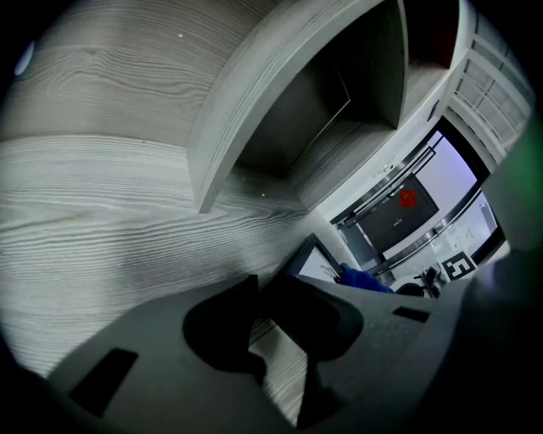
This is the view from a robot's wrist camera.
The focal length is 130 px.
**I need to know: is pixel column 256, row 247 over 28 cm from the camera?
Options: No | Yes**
No

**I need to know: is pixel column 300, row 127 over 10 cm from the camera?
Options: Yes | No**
Yes

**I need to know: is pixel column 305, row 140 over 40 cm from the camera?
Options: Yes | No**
No

